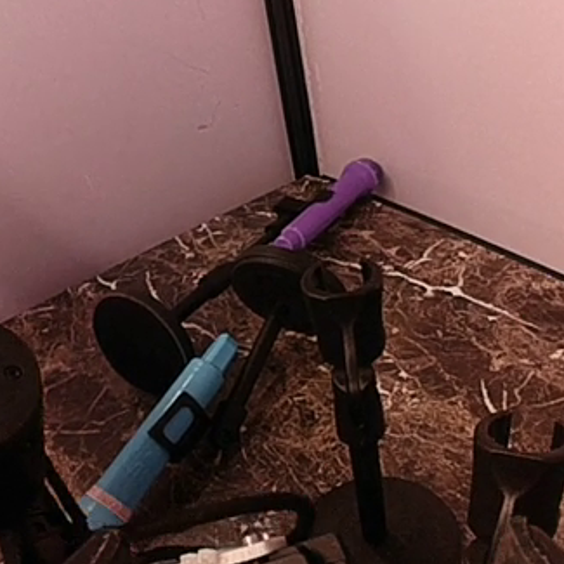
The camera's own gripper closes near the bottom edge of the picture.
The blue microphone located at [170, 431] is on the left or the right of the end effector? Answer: left
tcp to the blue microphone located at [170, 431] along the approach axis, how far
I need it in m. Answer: 0.26 m
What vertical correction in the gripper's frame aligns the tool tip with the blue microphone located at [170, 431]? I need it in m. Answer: 0.21 m down
